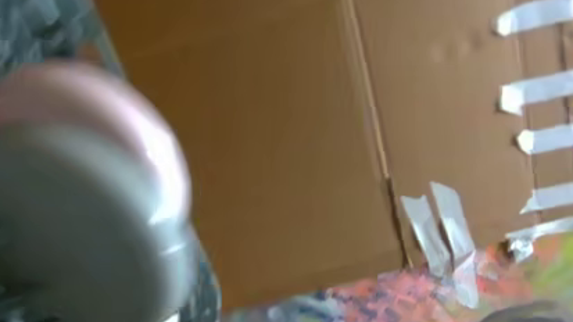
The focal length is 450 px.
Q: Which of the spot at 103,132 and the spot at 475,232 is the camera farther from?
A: the spot at 475,232
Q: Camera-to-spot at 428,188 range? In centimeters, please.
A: 96.2 cm
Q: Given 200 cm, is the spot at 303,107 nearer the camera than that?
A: yep
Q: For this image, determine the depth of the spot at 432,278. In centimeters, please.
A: 102.9 cm
